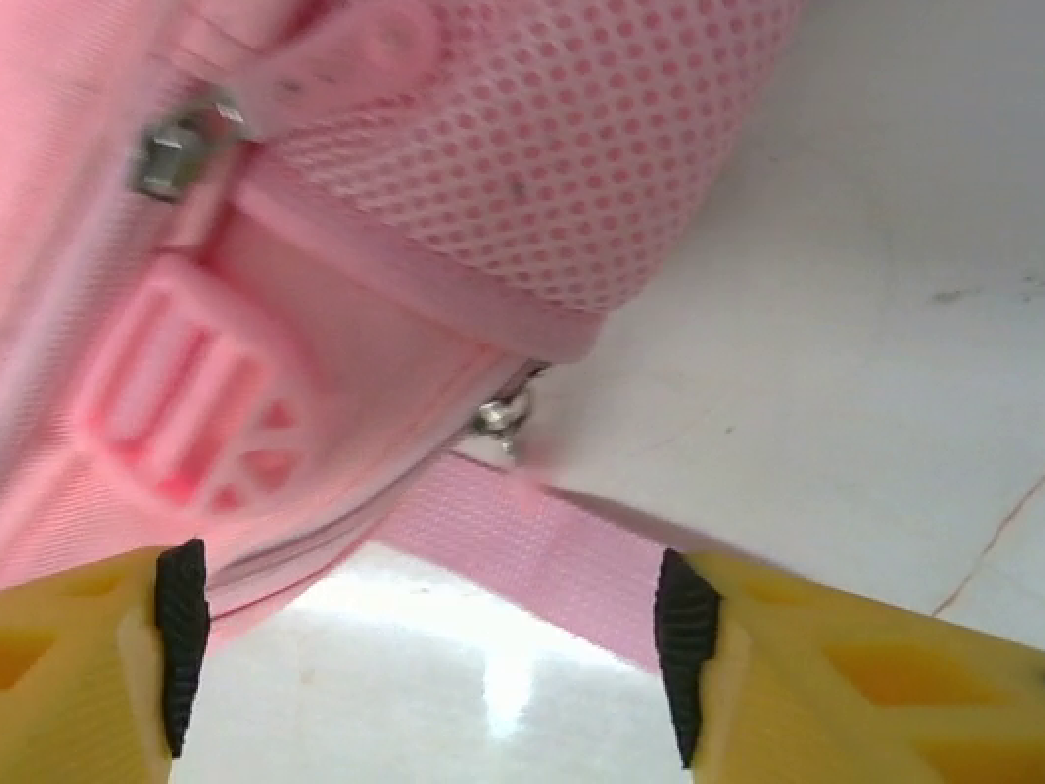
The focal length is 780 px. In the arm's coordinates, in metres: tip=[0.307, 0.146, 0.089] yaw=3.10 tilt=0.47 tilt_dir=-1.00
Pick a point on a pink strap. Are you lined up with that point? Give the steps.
Pink strap: pixel (545, 557)
Where the gripper would land: (529, 436)
Error right in the image ≈ 0.004 m
Error up in the image ≈ -0.027 m
Image right, in the arm's axes = (cos(yaw), sin(yaw)) = (cos(3.10), sin(3.10)) = (-0.999, 0.042)
Image up, in the arm's axes = (-sin(yaw), cos(yaw)) = (-0.042, -0.999)
Move = error right * image right + error up * image up = 0.004 * (-0.999, 0.042) + (-0.027) * (-0.042, -0.999) = (-0.003, 0.027) m
New position = tip + move = (0.307, 0.146) + (-0.003, 0.027) = (0.304, 0.173) m
Length of the move = sqrt((-0.003)^2 + 0.027^2) = 0.027 m
Lined up (within 0.02 m)? 0.027 >= 0.02, so no
